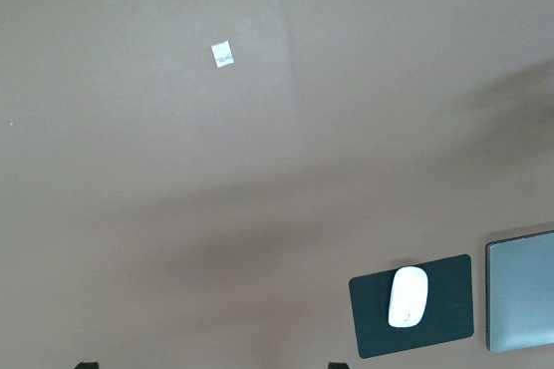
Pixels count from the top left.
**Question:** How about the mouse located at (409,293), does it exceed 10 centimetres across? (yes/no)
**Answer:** no

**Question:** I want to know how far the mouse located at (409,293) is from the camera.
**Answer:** ~0.635 metres

